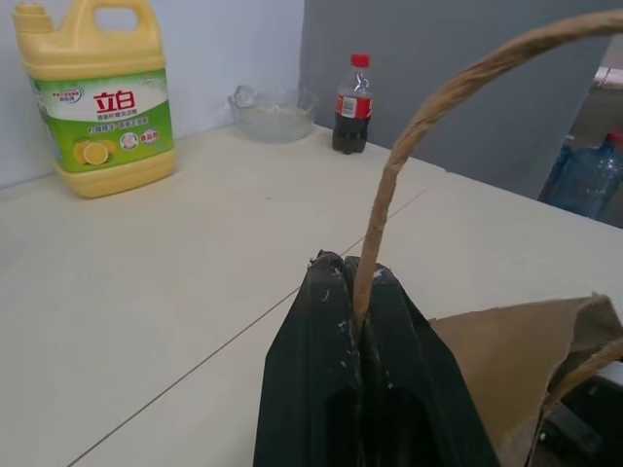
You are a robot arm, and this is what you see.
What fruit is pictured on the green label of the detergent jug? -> A lemon
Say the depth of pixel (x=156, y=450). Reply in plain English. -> From where the picture was taken, pixel (x=156, y=450) is about 25.2 cm away.
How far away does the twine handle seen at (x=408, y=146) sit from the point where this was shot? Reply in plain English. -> From where the picture was taken, the twine handle seen at (x=408, y=146) is about 6.4 cm away.
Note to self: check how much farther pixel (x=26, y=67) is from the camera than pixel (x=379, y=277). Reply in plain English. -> The camera's distance to pixel (x=26, y=67) is greater than its distance to pixel (x=379, y=277) by 33.6 cm.
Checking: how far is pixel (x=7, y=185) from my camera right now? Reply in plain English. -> The z-distance from the camera to pixel (x=7, y=185) is 52.1 cm.
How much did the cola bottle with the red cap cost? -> Can't tell from the photo
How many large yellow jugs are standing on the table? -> One
